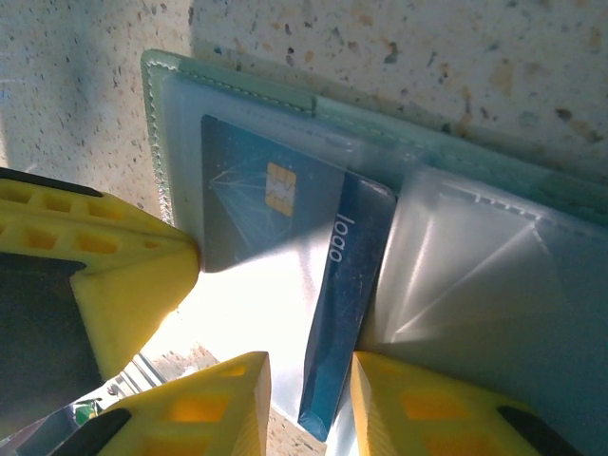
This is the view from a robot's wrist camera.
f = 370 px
The point at (262,276) vs the point at (481,175): is the first one farther from the camera? Yes or no?
=> yes
Report the depth value at the point at (204,199).
=> 4.1 in
Where along the depth axis is the point at (427,174), counting from the camera?
=> 2.5 in
For this image, determine the depth of the point at (329,104).
=> 3.0 in
Which one is less deep in the scene, the point at (113,187) or the point at (158,401)?
=> the point at (158,401)
